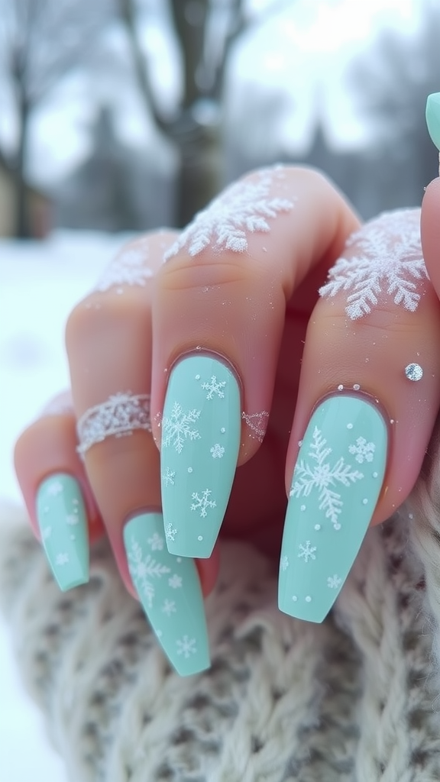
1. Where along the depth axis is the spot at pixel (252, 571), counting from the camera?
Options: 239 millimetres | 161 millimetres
161 millimetres
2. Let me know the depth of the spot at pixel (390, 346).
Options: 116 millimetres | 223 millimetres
116 millimetres
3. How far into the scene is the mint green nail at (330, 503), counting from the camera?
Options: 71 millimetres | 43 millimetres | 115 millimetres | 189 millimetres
115 millimetres
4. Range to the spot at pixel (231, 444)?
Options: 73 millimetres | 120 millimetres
120 millimetres
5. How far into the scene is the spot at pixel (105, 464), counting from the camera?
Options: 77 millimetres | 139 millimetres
139 millimetres
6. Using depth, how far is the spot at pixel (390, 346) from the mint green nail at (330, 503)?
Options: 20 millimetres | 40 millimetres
20 millimetres
